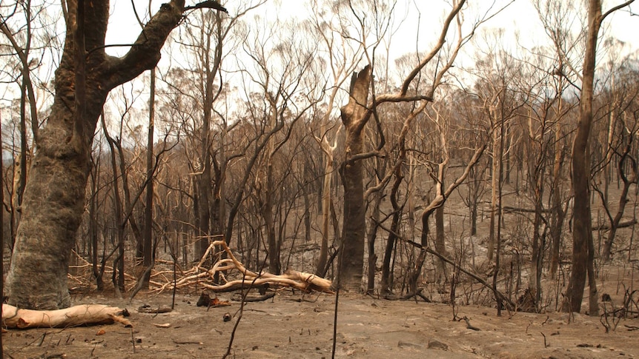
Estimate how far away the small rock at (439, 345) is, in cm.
392.4
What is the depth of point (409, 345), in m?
3.98
